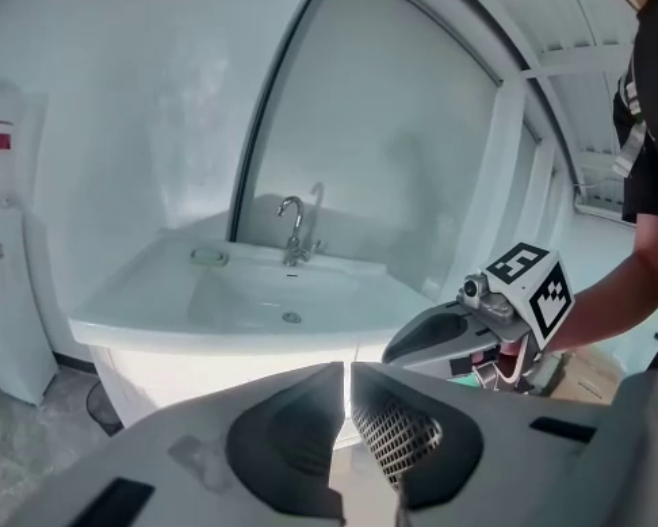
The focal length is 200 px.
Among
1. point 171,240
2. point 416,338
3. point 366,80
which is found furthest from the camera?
point 366,80

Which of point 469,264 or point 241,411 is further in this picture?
point 469,264

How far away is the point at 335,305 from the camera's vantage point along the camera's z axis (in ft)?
2.495

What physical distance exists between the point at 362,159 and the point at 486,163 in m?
1.092

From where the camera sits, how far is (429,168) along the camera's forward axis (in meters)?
1.073

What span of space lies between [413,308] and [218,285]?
659mm

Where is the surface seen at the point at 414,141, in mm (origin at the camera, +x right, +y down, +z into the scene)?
(471, -683, 984)

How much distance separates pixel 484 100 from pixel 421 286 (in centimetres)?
151.8

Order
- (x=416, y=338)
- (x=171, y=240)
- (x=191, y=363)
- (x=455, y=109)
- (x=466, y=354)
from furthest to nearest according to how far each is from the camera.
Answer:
(x=455, y=109), (x=171, y=240), (x=191, y=363), (x=416, y=338), (x=466, y=354)

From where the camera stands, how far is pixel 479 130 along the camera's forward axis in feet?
3.684

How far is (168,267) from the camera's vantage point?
0.493 meters

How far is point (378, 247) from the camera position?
1111mm

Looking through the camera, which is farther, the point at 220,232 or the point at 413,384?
the point at 220,232

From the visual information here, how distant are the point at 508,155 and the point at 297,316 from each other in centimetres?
177.8

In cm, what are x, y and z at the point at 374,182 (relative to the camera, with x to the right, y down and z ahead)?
(22.7, -41.5, 98.2)

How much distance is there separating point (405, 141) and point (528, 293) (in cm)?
111.4

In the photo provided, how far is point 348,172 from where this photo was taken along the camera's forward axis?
923 millimetres

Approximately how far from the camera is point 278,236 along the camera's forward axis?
0.902 m

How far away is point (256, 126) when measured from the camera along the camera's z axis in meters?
0.731

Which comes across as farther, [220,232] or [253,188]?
[253,188]

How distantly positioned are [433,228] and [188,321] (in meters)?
1.347

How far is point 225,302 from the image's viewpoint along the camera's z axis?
1.669 feet

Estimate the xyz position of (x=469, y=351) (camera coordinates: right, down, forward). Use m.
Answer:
(0.116, 0.074, 0.141)
